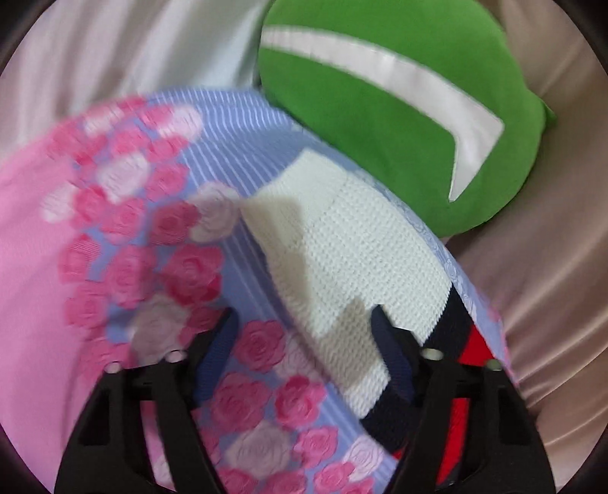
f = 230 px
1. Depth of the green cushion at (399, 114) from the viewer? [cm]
15.4
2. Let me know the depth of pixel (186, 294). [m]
0.100
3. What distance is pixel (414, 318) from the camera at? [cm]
12.7
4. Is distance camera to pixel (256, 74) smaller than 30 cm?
yes
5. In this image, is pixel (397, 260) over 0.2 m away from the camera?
no
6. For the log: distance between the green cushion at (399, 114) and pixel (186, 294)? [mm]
194
